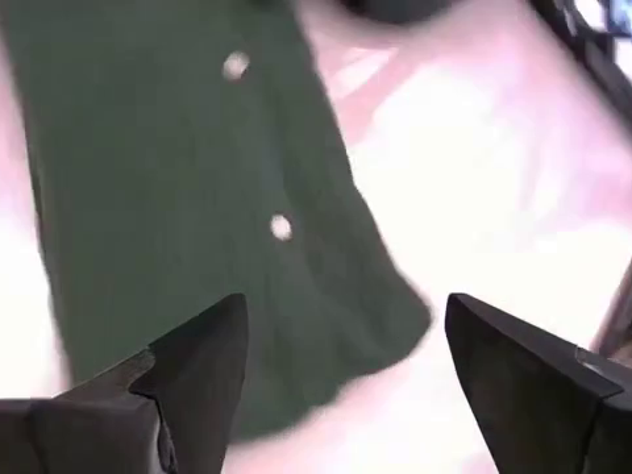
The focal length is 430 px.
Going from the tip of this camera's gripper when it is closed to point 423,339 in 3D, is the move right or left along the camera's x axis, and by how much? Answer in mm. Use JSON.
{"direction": "right", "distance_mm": 69}

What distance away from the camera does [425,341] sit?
1.013 feet

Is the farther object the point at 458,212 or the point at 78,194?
the point at 458,212

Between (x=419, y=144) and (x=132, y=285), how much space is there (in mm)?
261

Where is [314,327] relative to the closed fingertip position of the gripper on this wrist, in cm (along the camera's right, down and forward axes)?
(-0.9, 3.6, 15.7)

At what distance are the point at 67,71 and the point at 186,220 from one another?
0.366 ft

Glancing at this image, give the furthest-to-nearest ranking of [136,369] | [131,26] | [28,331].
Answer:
[131,26]
[28,331]
[136,369]

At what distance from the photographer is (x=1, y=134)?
0.722 feet

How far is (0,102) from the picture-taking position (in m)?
0.224

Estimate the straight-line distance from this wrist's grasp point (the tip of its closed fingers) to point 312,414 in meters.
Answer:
0.166

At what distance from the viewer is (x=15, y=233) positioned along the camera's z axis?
20.9 cm

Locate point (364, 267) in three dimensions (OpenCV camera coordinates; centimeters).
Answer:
(3.3, 2.2, 30.0)

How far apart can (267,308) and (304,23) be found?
240 millimetres

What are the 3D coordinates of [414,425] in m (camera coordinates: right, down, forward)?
(0.065, 0.126, 0.282)

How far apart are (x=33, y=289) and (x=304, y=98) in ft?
0.712

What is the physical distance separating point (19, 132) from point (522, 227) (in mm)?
400

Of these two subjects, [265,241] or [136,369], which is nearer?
[136,369]

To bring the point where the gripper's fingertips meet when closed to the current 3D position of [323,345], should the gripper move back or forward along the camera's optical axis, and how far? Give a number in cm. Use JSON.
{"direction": "forward", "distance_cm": 15.6}

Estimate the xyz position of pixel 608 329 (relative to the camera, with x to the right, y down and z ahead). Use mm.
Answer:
(285, 90, 416)

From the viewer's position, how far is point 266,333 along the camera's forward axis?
0.824ft

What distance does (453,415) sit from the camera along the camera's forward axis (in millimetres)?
300

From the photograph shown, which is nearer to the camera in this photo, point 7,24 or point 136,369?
point 136,369

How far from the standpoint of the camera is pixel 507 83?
1.550 feet

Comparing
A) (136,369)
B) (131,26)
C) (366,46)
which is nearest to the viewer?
(136,369)

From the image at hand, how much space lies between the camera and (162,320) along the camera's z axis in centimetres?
22.6

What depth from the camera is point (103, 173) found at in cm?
23.6

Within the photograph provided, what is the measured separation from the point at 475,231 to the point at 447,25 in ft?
0.756
